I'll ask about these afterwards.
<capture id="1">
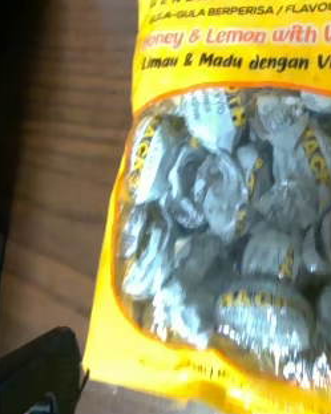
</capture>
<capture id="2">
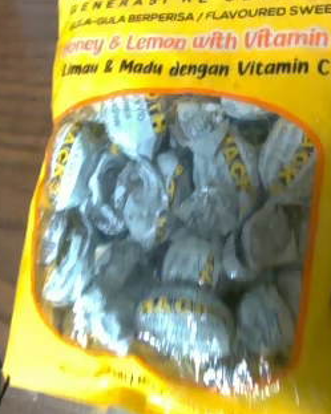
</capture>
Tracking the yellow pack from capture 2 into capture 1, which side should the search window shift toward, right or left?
Right
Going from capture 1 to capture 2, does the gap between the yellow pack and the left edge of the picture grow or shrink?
Shrink
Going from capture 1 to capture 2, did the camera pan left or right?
Right
